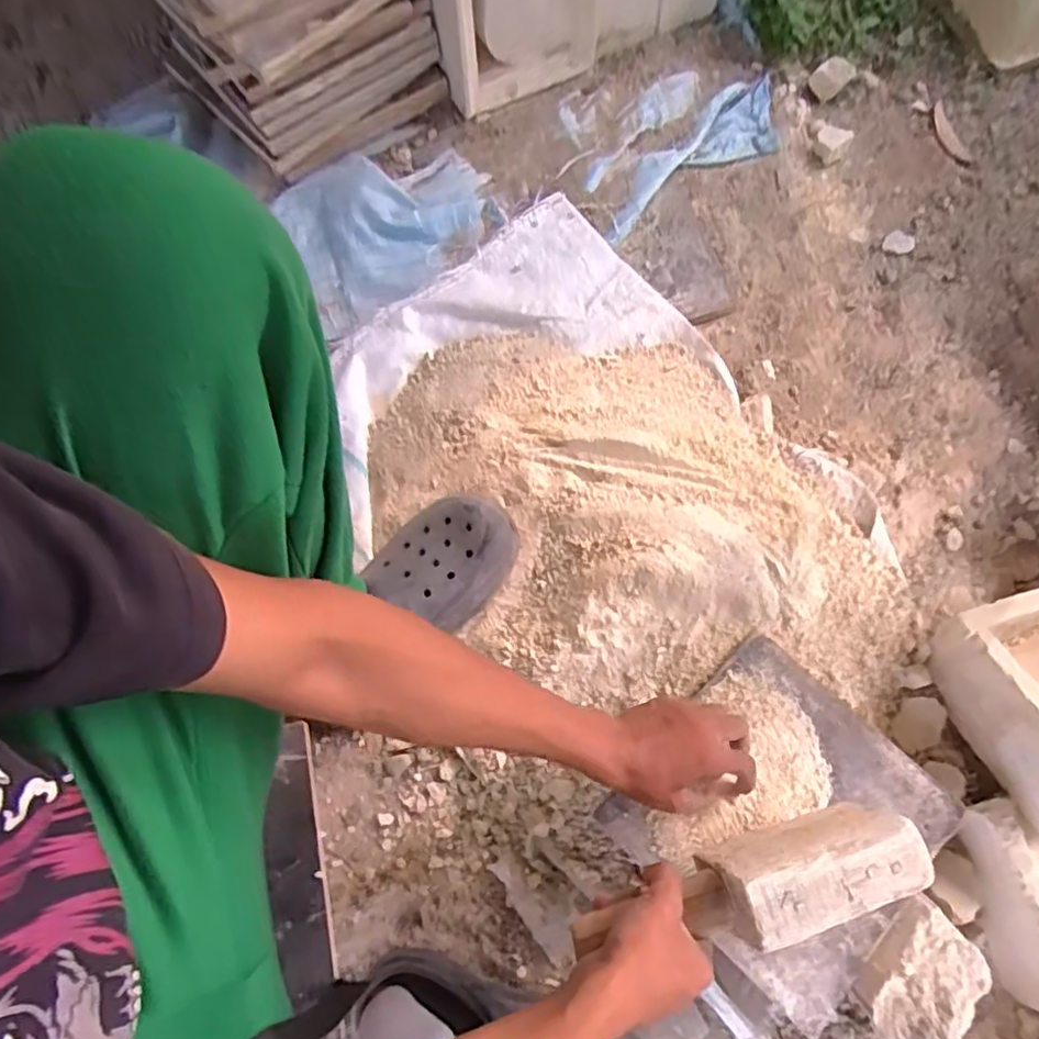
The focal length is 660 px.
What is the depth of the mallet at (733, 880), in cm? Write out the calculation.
Opposite edges: (580, 955), (925, 841)
Real size ≈ 25.8 cm
Size in pixels = √((925 − 580)² + (955 − 841)²) = 363 px
Depth = focal length × real size ÷ size in pixels = 660 × 25.8 ÷ 363 = 46.9 cm
